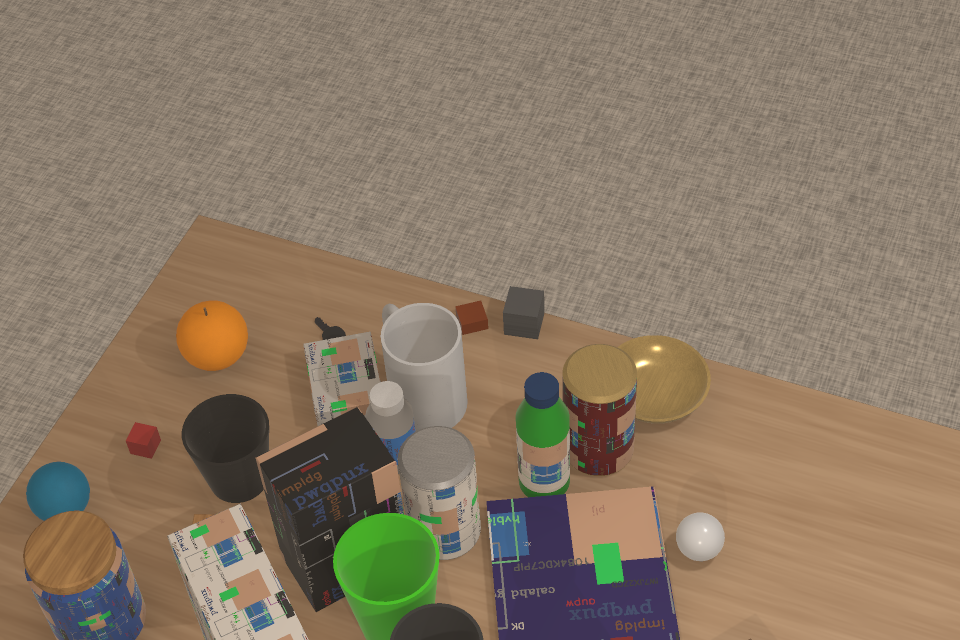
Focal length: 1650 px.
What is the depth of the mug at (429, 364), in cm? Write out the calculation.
Actual span ≈ 7.1 cm
Endpoints: (385, 368), (463, 362)
Span in pixels = √((463 - 385)² + (368 - 362)²) = 78 px
Depth = focal length · actual span / span in pixels = 1650 · 7.1 / 78 = 150.2 cm
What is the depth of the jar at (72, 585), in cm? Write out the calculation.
Actual span ≈ 7.8 cm
Endpoints: (37, 600), (128, 563)
Span in pixels = √((128 - 37)² + (600 - 563)²) = 98 px
Depth = focal length · actual span / span in pixels = 1650 · 7.8 / 98 = 131.3 cm
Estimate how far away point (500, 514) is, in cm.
149.7
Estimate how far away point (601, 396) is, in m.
1.440
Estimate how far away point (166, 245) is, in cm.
270.2
